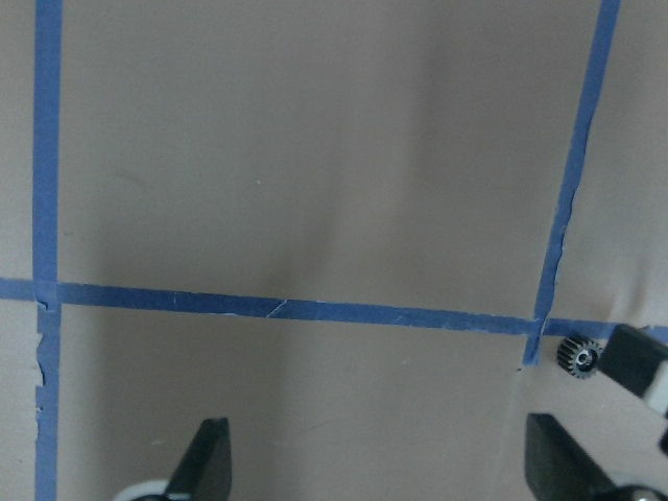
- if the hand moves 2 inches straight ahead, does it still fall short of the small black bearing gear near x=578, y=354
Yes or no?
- yes
